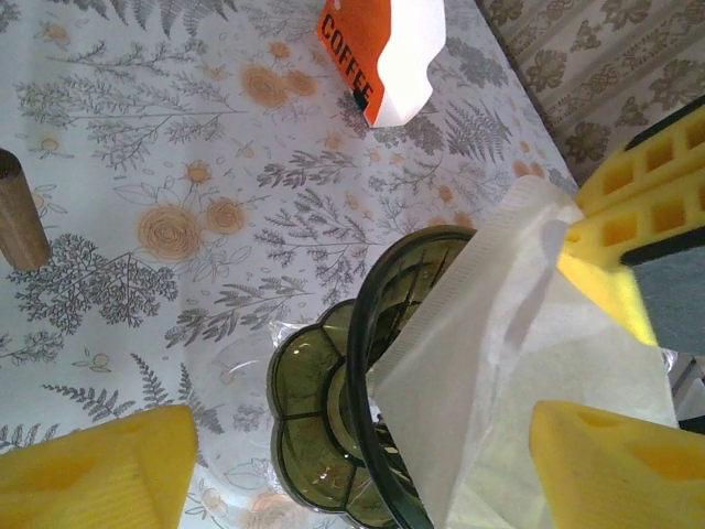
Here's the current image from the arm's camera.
**What is the distance between the surface at [74, 396] and the surface at [148, 343], measured point to point?**
approximately 4.5 centimeters

**Camera distance of the surface at [198, 260]?**
approximately 29.1 centimeters

**I'd like to know which is nearer the camera: the surface at [538, 110] or the surface at [193, 46].**
the surface at [193, 46]

**Which is farther from the spot the photo was taken from, the surface at [343, 121] or the surface at [148, 343]?**
the surface at [343, 121]

**What's the 3D distance the surface at [343, 121] to the surface at [193, 46]?**
approximately 14.6 centimeters

**depth of the surface at [74, 396]**
approximately 22.6 centimeters

**For this image, is the surface at [245, 127] less than 18 centimeters away from the camera?**
nope

